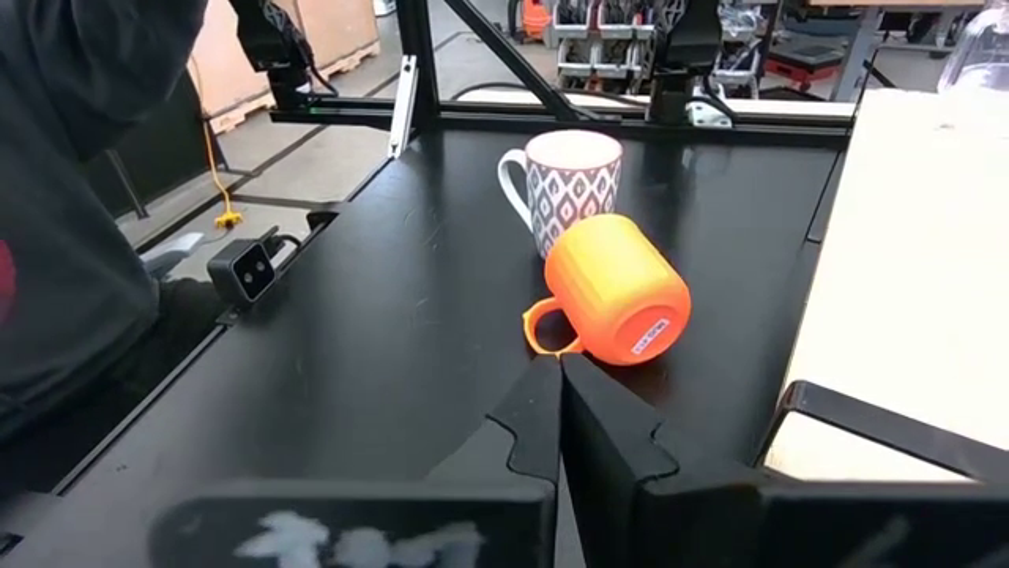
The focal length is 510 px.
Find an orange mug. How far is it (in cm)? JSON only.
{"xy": [621, 294], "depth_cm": 33.1}
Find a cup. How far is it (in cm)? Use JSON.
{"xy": [569, 158], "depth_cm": 42.2}
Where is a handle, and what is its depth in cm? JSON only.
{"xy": [544, 306], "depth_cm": 40.8}
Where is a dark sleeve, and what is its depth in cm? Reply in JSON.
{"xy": [111, 46], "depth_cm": 50.4}
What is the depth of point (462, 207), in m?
0.577
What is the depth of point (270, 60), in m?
0.750
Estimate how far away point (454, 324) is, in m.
0.421
